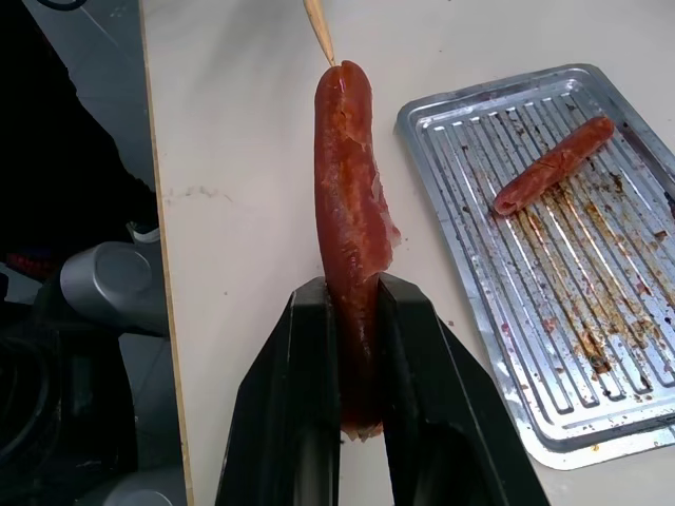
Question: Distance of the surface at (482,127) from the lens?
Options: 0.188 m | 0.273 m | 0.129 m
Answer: 0.273 m

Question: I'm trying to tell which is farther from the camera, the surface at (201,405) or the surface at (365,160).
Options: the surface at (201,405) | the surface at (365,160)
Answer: the surface at (201,405)

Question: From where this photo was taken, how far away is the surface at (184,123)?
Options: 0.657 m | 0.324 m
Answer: 0.324 m

